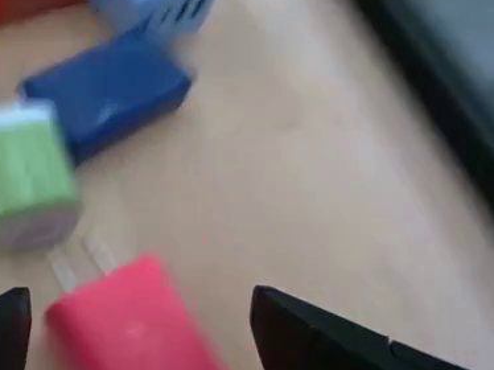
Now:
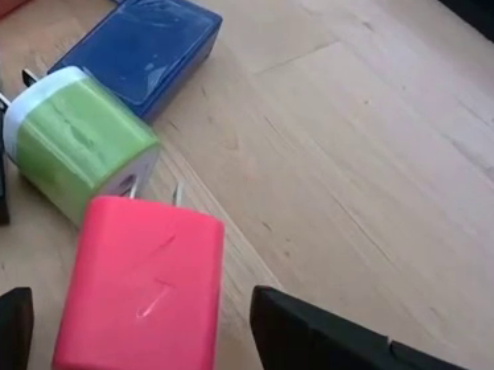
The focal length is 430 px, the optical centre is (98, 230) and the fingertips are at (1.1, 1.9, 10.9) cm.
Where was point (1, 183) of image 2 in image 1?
out of view
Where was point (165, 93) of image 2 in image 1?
[115, 130]
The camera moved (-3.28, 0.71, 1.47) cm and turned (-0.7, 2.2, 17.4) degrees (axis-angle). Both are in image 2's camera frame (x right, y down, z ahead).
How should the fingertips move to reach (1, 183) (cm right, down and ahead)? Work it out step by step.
In image 1: out of view, so can't triangulate
Depth ≈ 11.6 cm
Right of the camera = (x − centre x) × depth ÷ focal length = (1 − 98) × 11.6 ÷ 430 = -2.6 cm
Down from the camera = (y − centre y) × depth ÷ focal length = (183 − 230) × 11.6 ÷ 430 = -1.3 cm
From the fingertips = (right, down, depth) − fingertips = (-2.6, -1.3, 11.6) − (1.1, 1.9, 10.9) = (-3.7, -3.2, 0.7) cm
Between the fingers? no
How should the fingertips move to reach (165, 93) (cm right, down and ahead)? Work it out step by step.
In image 1: (115, 130)
Lens distortion: small
Without the rotation = (115, 130) rotated by (0.7, -2.2, -17.4) degrees = (67, 126)
Shift in x = 67 − 165 = -98 px
Pixels from centre = 67 − 98 = -31 px
Depth = (focal length × move right − pixels from centre × move ahead) ÷ shift = (430 × (-3.28) − (-31) × 1.47) ÷ (-98) = (-1410.4 − (-45.57)) ÷ (-98) = -1364.83 ÷ (-98) = 13.9 cm
Right of the camera = (x − centre x) × depth ÷ focal length = (165 − 98) × 13.9 ÷ 430 = 2.2 cm
Down from the camera = (y − centre y) × depth ÷ focal length = (93 − 230) × 13.9 ÷ 430 = -4.4 cm
From the fingertips = (right, down, depth) − fingertips = (2.2, -4.4, 13.9) − (1.1, 1.9, 10.9) = (1.1, -6.3, 3.0) cm
Between the fingers? no
